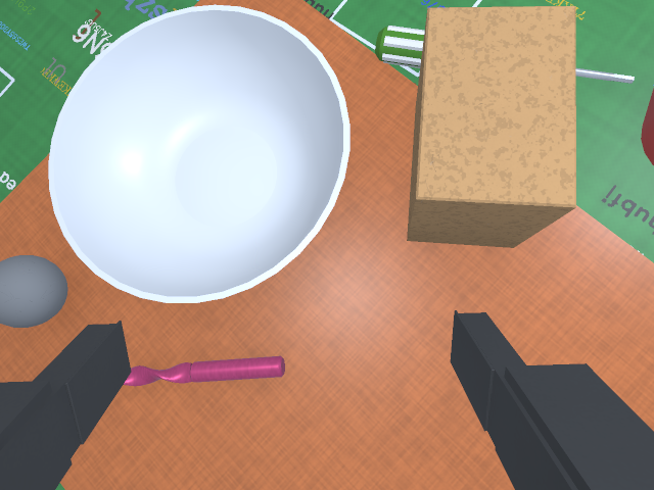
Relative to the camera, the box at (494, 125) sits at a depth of 16.2 cm.
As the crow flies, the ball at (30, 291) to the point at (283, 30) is 18.6 cm.
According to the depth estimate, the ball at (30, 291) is 22.7 cm from the camera.
